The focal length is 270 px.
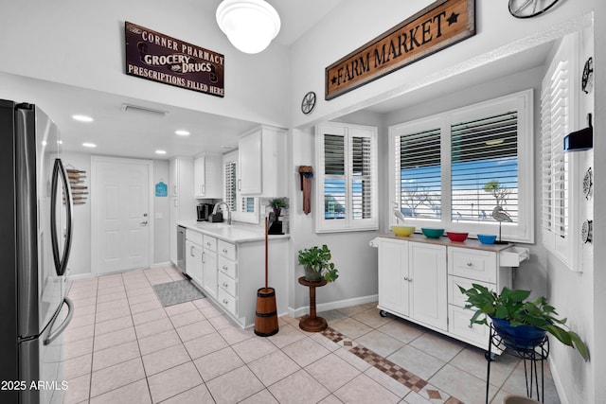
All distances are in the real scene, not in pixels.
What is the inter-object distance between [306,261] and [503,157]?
7.10 feet

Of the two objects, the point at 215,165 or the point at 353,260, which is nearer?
the point at 353,260

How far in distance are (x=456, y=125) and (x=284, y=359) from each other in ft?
9.46

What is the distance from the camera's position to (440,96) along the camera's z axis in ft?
9.78

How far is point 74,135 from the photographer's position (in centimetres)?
338

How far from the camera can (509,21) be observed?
1324 millimetres

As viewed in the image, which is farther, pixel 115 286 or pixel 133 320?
pixel 115 286

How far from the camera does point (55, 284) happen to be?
1388mm

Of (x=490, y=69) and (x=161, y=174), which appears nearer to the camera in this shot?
(x=490, y=69)

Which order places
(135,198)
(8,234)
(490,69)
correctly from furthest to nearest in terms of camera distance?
(135,198) > (490,69) > (8,234)

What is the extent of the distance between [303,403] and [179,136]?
10.5ft

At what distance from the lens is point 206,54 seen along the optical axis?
246 cm

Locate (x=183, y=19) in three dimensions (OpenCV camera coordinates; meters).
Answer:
(-1.06, -1.61, 2.34)

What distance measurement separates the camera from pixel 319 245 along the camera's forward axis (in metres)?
3.17

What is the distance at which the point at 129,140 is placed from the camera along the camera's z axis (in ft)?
12.1

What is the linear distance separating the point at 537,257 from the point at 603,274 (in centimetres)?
143

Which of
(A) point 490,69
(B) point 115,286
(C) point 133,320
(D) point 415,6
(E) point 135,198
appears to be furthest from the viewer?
(E) point 135,198

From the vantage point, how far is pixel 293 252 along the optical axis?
9.90ft

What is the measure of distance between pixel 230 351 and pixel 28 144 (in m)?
2.07

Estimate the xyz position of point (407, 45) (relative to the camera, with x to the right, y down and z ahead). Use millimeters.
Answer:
(705, -1052, 1789)

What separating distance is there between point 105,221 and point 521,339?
579 centimetres

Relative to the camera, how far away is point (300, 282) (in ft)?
9.17

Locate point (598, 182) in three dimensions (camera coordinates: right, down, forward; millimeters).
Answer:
(1277, -86, 1146)
